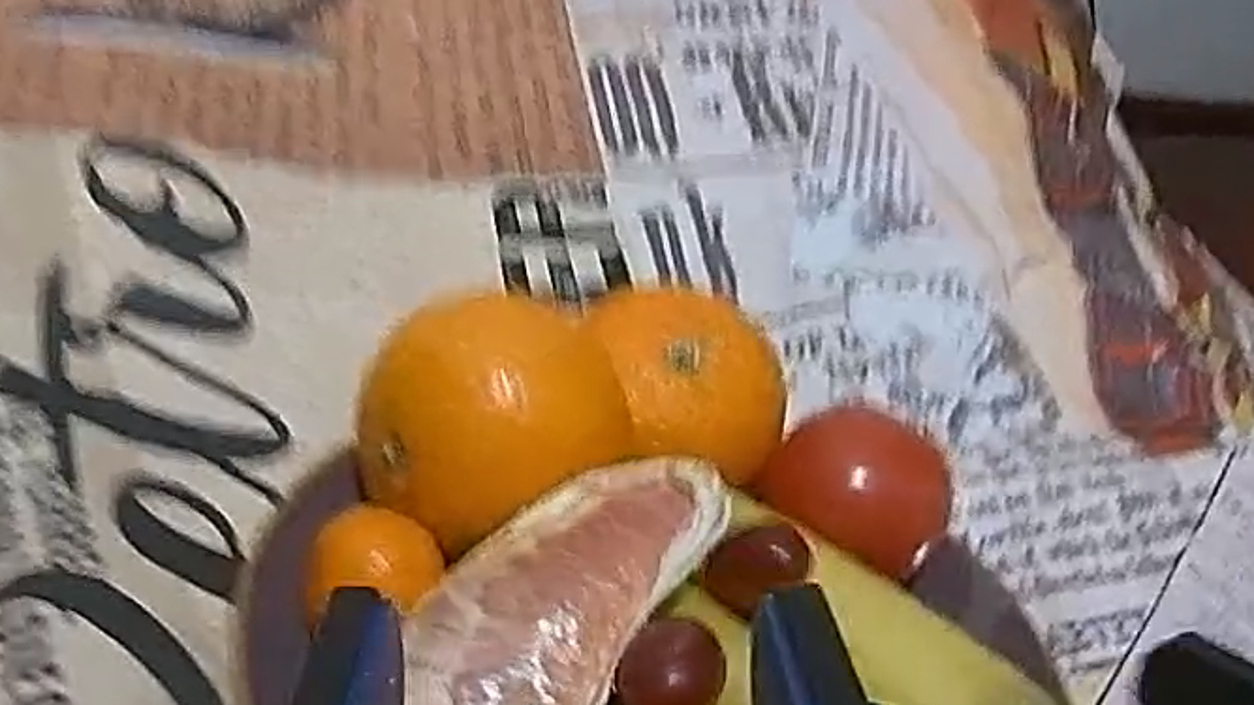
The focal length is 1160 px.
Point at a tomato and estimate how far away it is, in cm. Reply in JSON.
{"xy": [846, 474], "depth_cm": 27.8}
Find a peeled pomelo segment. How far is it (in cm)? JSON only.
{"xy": [512, 643], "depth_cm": 20.7}
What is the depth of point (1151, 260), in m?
0.442
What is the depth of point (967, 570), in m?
0.293
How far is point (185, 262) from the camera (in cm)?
34.4
